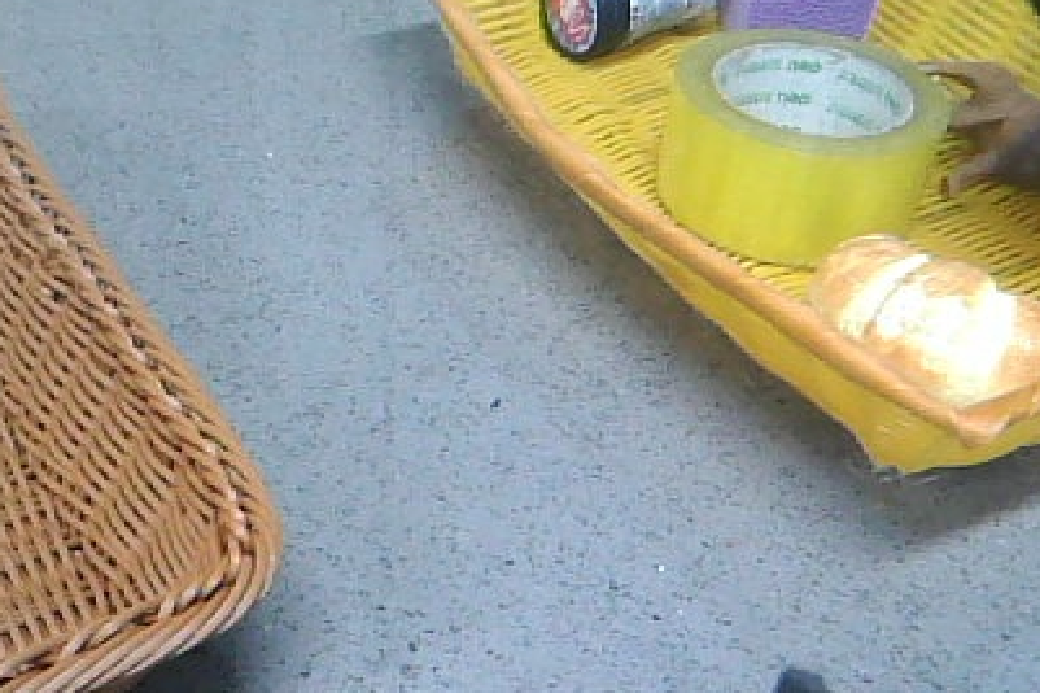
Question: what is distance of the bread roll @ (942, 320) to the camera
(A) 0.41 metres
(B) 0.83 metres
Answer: (A) 0.41 metres

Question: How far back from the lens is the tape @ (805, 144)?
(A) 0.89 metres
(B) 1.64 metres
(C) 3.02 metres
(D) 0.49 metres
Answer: (D) 0.49 metres

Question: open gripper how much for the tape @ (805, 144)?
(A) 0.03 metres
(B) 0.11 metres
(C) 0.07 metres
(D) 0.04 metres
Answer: (B) 0.11 metres

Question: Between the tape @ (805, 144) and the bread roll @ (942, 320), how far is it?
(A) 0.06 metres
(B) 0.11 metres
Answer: (B) 0.11 metres

